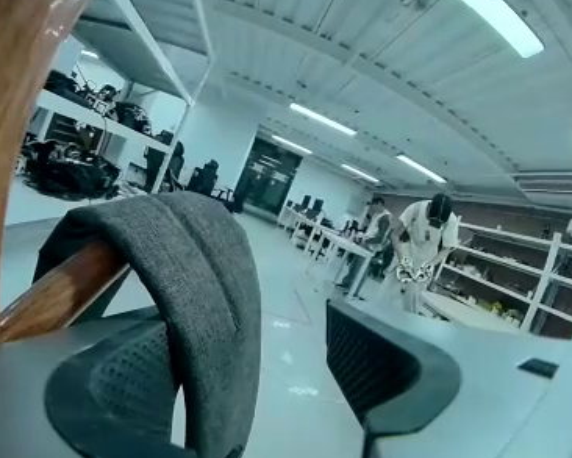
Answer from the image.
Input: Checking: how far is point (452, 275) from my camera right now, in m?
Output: 4.18 metres.
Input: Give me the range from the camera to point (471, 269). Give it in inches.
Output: The depth is 153 inches.
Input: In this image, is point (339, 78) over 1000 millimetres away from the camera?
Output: yes
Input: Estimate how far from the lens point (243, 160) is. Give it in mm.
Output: 5003 millimetres.
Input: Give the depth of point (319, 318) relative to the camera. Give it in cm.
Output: It's roughly 270 centimetres from the lens.
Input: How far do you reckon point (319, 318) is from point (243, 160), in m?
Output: Close to 3.68 metres.
